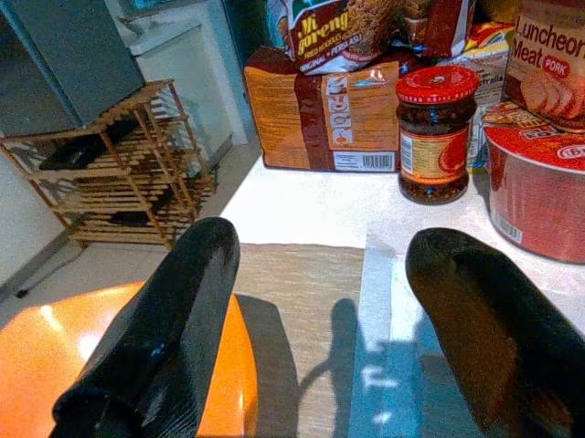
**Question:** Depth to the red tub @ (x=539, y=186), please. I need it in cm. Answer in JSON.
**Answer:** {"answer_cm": 22.5}

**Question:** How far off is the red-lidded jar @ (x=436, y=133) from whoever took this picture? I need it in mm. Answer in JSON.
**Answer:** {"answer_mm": 283}

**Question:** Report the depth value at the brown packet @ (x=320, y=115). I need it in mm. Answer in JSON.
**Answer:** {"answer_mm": 357}

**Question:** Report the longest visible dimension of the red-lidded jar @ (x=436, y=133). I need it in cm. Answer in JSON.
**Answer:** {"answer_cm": 11.1}

